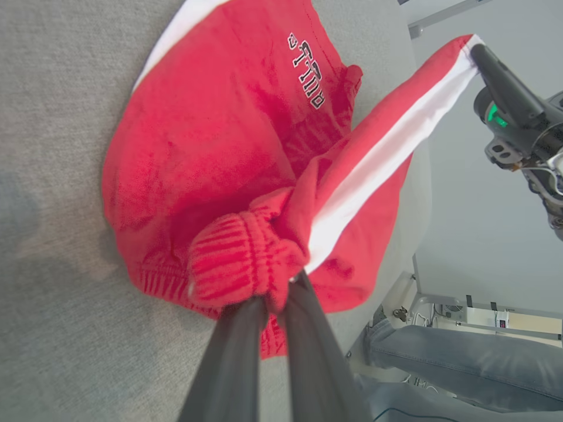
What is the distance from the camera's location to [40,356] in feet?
0.397

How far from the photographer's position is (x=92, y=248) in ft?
0.450

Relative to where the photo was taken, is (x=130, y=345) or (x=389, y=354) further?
(x=389, y=354)

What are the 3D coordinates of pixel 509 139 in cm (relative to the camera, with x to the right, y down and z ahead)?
(18.9, -5.9, 23.7)

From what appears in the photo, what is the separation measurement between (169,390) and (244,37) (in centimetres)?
22.9

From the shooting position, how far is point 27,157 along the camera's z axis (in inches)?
4.69

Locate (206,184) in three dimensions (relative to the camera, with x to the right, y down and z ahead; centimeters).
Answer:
(-4.1, -1.4, 16.0)

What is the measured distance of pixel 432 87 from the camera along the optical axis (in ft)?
0.647

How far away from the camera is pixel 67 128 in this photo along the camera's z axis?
0.428 feet

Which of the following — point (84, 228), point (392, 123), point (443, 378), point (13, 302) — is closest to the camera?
point (13, 302)

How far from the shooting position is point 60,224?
0.128m

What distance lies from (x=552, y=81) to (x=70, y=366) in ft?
4.551

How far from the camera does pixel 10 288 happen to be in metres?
0.114

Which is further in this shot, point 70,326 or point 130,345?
point 130,345

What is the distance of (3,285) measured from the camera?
0.112m

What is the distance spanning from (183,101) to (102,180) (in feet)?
0.200
